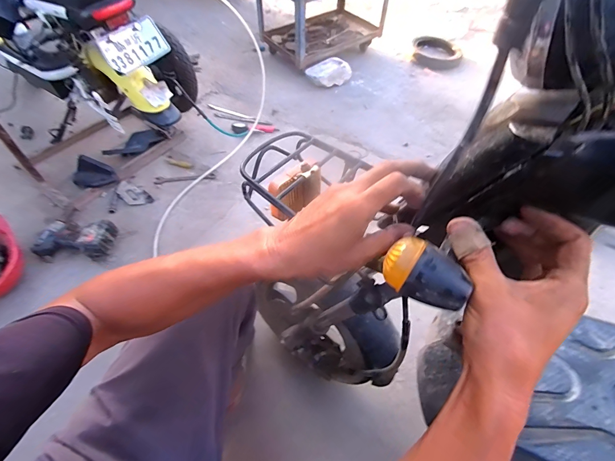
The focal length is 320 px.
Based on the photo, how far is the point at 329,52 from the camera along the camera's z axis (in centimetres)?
184.9

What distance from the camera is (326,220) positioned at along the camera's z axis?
0.289 m

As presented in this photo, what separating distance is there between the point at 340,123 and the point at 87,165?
1144 mm

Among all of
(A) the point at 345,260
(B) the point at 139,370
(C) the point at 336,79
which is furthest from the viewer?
(C) the point at 336,79

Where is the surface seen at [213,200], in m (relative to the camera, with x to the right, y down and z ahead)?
(-0.386, -0.123, 1.326)

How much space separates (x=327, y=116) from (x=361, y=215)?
1.469 metres

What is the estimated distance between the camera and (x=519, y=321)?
0.225 metres

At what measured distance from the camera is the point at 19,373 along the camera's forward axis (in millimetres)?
245

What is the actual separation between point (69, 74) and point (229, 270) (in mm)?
1293

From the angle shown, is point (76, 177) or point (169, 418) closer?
point (169, 418)

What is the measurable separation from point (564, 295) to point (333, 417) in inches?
28.19

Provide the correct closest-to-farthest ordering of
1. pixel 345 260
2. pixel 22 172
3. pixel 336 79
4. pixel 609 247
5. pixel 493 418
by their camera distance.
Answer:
pixel 493 418, pixel 345 260, pixel 609 247, pixel 22 172, pixel 336 79

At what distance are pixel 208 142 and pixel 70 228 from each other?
0.632 meters

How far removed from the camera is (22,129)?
4.725ft

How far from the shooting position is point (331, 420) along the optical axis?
79.7cm

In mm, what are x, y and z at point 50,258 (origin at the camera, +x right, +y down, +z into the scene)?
(-874, 96, 1094)

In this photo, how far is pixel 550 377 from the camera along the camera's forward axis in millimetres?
544

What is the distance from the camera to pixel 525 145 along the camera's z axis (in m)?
0.231

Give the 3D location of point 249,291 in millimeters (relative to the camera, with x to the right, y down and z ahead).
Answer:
(-90, 94, 497)

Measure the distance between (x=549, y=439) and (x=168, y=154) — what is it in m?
1.547

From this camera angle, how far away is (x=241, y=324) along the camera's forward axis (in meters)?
0.544

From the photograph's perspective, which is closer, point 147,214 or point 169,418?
point 169,418

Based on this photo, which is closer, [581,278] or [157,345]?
[581,278]
